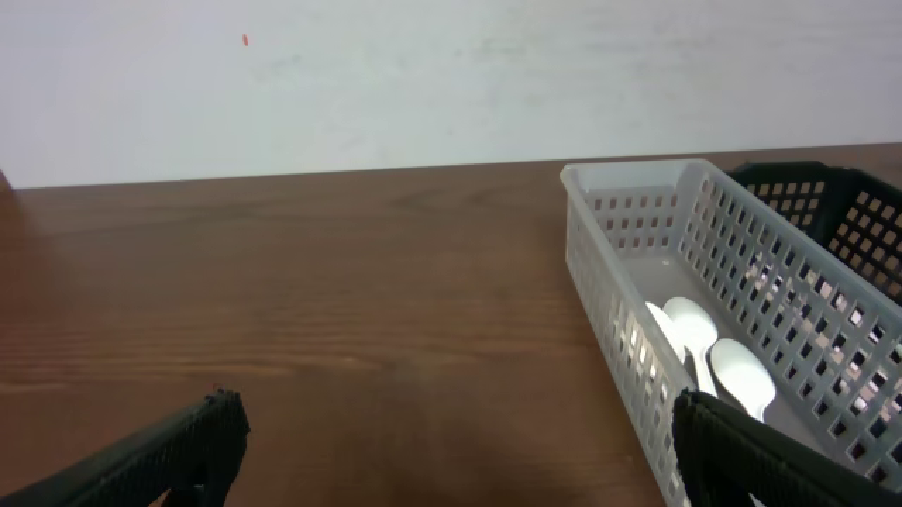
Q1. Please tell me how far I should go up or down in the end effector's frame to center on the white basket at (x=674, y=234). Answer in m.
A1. Down: 0.090 m

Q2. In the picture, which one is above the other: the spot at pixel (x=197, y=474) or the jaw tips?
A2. The jaw tips

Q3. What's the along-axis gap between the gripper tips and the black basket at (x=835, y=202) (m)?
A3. Approximately 0.288 m

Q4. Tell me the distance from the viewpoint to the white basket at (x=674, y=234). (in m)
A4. Approximately 0.404 m

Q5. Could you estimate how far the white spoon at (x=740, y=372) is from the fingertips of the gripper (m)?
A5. Approximately 0.275 m

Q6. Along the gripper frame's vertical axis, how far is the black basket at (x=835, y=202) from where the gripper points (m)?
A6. Down: 0.055 m

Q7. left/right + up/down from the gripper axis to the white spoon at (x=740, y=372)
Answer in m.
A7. Right: 0.185 m, down: 0.125 m

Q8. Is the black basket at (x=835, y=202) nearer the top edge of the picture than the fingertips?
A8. Yes

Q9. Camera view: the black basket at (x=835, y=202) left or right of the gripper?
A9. Right

